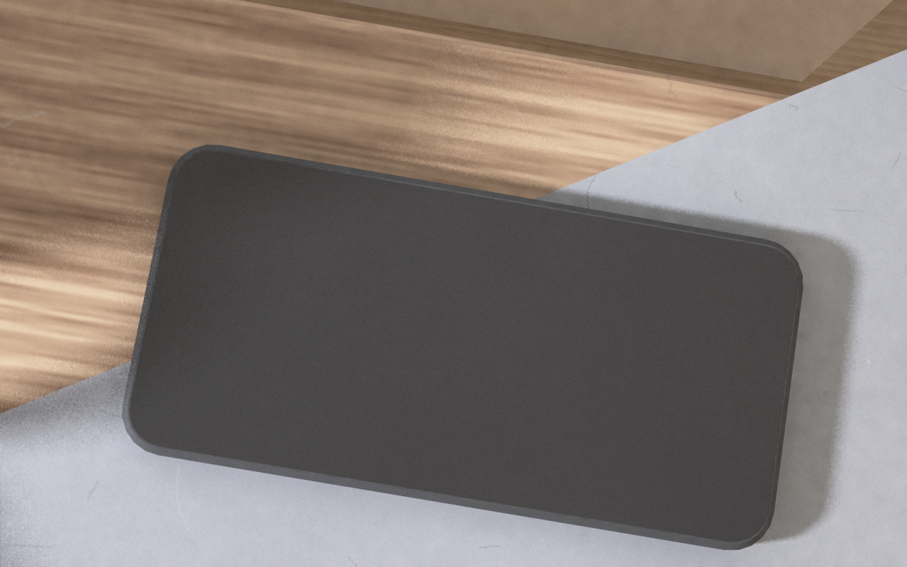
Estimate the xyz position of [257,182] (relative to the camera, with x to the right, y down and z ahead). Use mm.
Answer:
(-45, -23, 274)

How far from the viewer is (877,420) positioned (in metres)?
0.28

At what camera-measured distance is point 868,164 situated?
28.9 centimetres

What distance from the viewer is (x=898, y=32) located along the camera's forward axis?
0.96 meters

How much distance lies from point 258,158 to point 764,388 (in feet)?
0.41

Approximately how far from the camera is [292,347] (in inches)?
10.62

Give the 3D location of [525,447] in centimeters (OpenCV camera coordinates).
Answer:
(1.6, 3.7, 26.9)

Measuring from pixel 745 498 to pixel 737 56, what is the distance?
70.0 cm

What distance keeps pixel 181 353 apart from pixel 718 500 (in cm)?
12.5

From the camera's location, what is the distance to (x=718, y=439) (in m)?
0.27

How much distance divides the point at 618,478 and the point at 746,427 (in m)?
0.03

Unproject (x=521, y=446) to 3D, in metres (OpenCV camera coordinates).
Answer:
(0.015, 0.037, 0.269)

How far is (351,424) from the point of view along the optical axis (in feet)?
0.88

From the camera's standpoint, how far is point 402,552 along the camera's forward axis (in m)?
0.27

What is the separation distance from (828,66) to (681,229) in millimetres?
733

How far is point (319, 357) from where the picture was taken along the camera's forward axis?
270mm

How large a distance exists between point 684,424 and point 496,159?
76 mm

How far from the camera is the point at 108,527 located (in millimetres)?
271
